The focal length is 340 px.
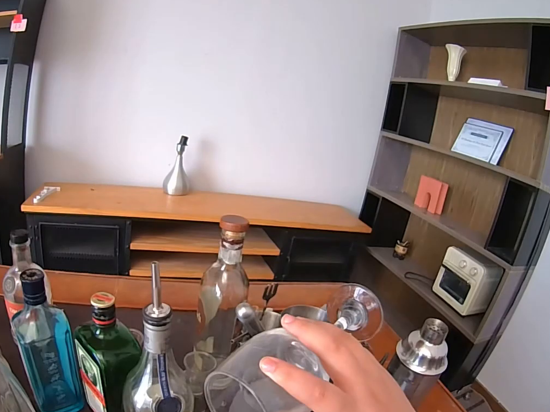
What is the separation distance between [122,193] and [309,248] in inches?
40.42

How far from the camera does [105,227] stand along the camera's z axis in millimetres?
1337

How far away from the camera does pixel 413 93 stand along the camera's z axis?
1983 millimetres

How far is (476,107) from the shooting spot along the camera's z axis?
1.70 meters

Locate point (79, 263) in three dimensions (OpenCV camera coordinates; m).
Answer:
(-0.910, 0.256, 1.357)

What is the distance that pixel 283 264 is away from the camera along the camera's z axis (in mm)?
1783

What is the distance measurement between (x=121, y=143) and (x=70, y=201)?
47.8cm

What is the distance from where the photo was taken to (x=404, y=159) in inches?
90.13

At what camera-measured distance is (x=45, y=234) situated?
4.067 feet

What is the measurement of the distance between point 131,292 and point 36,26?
60.80 inches

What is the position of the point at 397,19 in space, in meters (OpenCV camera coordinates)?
(0.820, -1.241, 1.855)

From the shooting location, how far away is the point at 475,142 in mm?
1678

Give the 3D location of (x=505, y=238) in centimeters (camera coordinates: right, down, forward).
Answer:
(143.0, 16.5, 170.3)

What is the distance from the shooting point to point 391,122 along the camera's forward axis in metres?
2.08

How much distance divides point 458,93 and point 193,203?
170.8cm

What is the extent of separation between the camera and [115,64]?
1.53 m

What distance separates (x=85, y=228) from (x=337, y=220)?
1345mm
